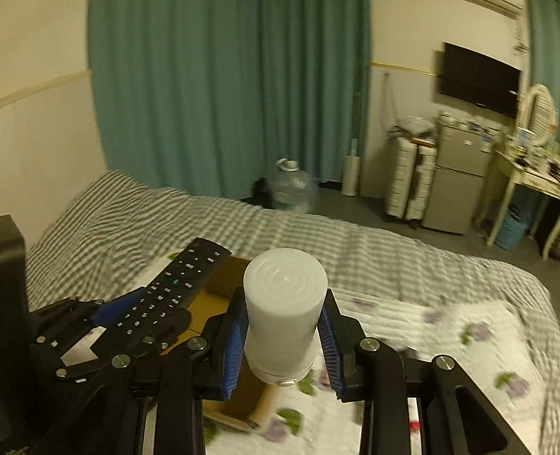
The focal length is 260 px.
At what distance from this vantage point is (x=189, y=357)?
0.225 feet

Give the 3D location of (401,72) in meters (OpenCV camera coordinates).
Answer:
(0.918, -1.184, 1.545)

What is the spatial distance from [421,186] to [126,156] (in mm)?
1770

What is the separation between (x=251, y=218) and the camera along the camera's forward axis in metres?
0.62

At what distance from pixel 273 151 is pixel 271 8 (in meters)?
1.34

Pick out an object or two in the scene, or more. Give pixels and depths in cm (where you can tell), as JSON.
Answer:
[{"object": "water jug", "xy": [292, 190]}, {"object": "white plug-in night light", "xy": [283, 307], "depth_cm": 9.1}, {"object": "remote", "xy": [177, 286], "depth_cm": 20.6}, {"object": "box", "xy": [221, 282], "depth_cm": 42.3}, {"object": "white floral quilt", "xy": [471, 344], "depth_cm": 32.5}]

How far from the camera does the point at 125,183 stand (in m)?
0.84

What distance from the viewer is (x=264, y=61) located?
1846 millimetres

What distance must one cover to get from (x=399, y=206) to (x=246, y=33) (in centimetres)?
174.9

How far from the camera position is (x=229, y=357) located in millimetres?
74

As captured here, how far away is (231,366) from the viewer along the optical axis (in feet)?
0.24

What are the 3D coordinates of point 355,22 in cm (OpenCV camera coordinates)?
(58.2, -159.9, 148.0)

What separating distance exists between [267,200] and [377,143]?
101.1 centimetres

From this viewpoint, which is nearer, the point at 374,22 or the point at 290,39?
the point at 374,22

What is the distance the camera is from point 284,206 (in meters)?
1.76

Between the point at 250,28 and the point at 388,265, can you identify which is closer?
the point at 388,265

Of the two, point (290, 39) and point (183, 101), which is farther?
point (290, 39)

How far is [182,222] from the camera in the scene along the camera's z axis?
1.975ft
